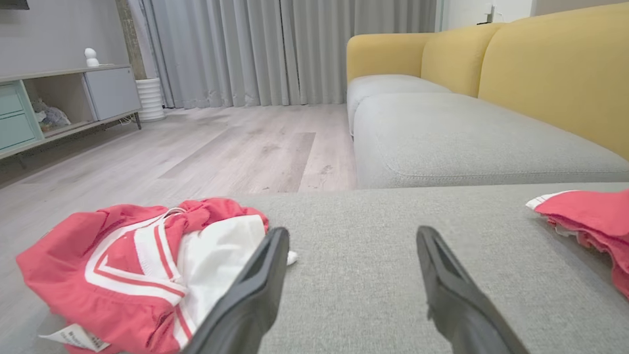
Operator: Estimate, in the real 3D scene, the distance from the crumpled garment at (142, 279) to the white tag at (73, 338).
Robot: 0.06m
Operator: I want to know how far point (33, 143) is from the camera.
Robot: 1.88m
Operator: Along the viewing direction, how far away is point (443, 41)?
Robot: 2.10m
